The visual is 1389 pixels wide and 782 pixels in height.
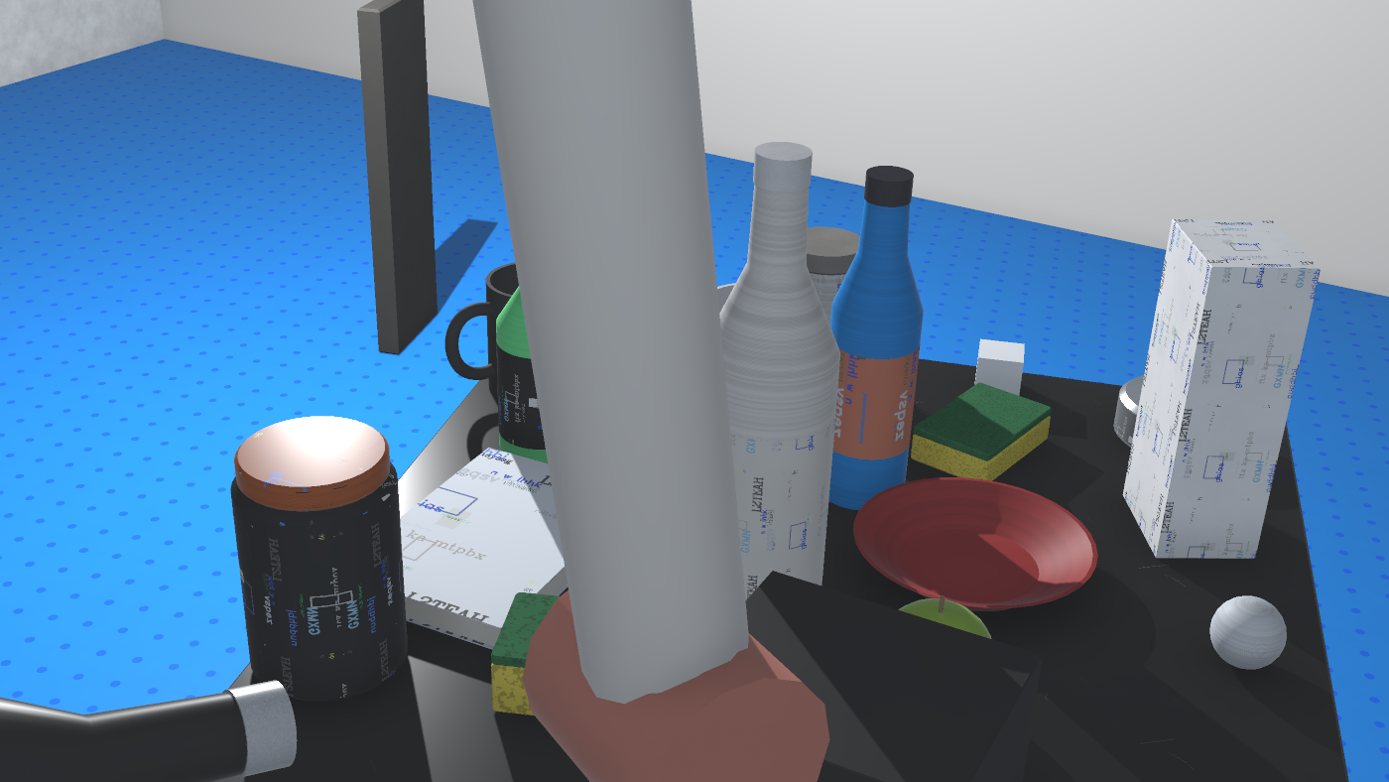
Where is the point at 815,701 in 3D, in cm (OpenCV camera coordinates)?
(4.7, 12.2, 63.5)

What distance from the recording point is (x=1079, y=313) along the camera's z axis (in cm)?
318.0

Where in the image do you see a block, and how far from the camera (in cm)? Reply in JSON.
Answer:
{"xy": [1000, 365], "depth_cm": 124.3}

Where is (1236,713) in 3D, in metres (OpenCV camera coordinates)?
(0.308, 0.183, 0.921)

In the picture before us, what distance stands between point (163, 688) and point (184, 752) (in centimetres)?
162.8

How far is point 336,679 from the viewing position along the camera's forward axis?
891 millimetres

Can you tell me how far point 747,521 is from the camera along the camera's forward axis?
35.49 inches

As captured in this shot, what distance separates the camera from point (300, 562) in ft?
2.802

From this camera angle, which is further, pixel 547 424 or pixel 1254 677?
pixel 1254 677

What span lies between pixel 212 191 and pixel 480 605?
113.59 inches

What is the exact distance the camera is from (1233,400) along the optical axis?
1.010 metres

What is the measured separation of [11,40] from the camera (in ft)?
13.929

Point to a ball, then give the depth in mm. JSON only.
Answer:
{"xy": [1248, 632], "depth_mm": 934}

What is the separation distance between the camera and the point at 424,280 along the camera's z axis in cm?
298.3

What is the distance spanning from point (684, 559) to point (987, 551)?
512 mm

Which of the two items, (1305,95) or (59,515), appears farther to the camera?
(1305,95)

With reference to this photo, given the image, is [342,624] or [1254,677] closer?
[342,624]

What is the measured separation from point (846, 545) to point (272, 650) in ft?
1.239

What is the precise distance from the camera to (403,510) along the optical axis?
108.5 cm
